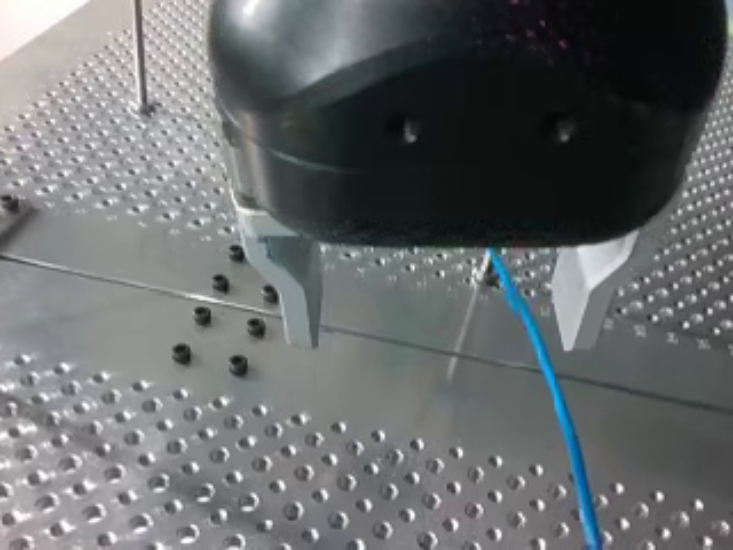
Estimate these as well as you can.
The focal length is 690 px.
Locate any perforated metal tabletop with one point. Format: JSON
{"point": [67, 459]}
